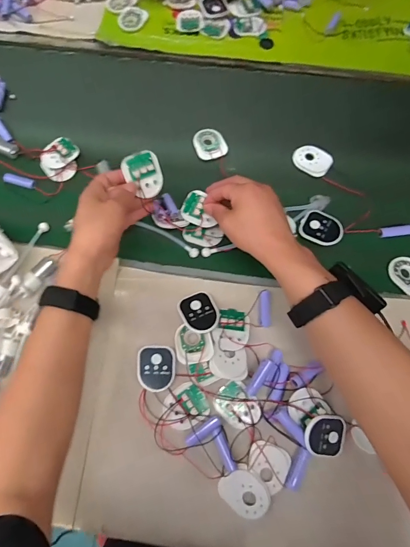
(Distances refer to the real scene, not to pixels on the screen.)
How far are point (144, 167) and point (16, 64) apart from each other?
0.403 meters

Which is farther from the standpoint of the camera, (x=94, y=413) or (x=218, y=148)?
(x=218, y=148)

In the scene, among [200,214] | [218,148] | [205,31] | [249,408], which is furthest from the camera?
[205,31]

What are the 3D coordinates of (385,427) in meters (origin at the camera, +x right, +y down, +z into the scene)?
(0.163, 0.145, 0.348)

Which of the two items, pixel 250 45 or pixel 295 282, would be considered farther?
pixel 250 45

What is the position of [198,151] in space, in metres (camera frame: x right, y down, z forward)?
(-0.018, -0.204, 0.575)

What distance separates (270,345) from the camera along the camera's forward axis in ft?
1.593

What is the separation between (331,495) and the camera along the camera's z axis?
16.90 inches

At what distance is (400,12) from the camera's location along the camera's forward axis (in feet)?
2.413

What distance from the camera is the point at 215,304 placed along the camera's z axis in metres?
0.473

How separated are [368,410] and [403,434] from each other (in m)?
0.032

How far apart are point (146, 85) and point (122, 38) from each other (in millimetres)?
95

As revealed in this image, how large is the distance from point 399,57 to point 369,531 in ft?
2.475

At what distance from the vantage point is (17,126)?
0.557m

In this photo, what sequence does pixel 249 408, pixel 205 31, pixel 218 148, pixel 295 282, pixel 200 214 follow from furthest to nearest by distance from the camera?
pixel 205 31 → pixel 218 148 → pixel 200 214 → pixel 249 408 → pixel 295 282

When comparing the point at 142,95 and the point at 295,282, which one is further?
the point at 142,95

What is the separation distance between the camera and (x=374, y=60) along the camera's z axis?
68.3 centimetres

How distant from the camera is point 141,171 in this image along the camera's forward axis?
0.436 meters

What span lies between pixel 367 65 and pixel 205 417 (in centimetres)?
67.8

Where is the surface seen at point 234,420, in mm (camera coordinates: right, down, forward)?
(31, 188, 438)

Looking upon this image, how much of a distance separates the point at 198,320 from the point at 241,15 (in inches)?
23.90

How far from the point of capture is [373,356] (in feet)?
1.173

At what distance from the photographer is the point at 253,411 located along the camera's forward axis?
1.472 feet
